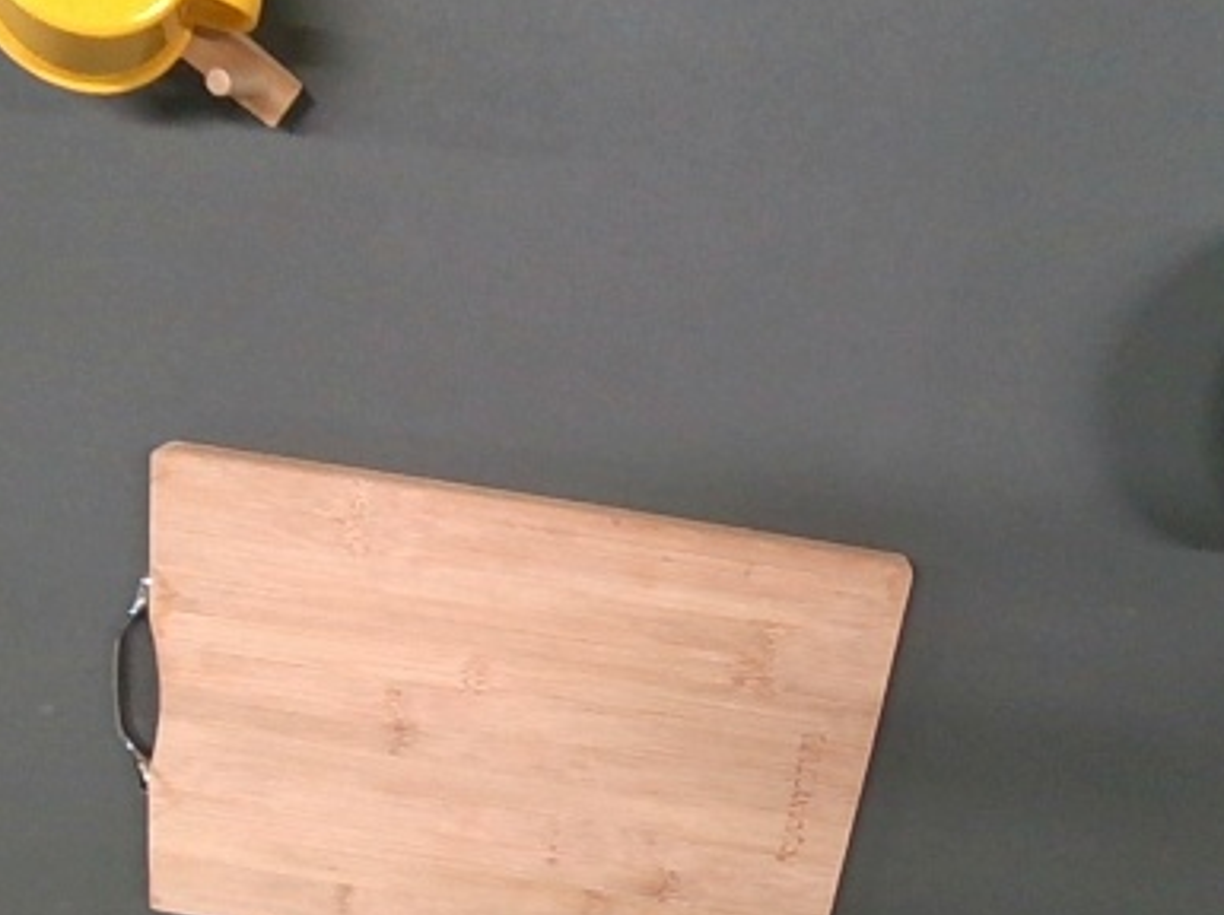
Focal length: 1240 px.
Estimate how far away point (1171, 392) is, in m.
0.507
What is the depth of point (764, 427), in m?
0.522
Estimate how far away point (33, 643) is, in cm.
57.7
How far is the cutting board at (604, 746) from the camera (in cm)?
57.0
